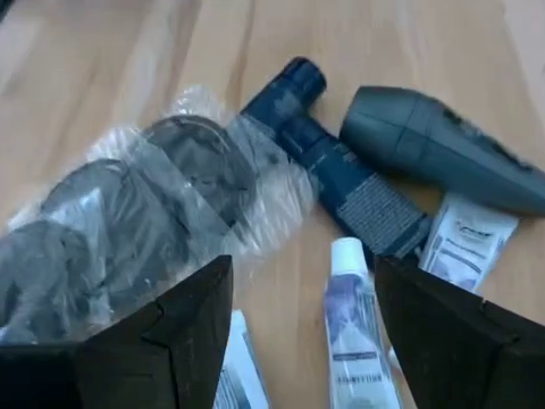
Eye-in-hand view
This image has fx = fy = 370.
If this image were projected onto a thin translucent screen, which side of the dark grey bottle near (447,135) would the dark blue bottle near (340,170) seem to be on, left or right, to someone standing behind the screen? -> Right.
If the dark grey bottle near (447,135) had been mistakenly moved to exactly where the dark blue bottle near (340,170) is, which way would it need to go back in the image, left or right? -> Right.
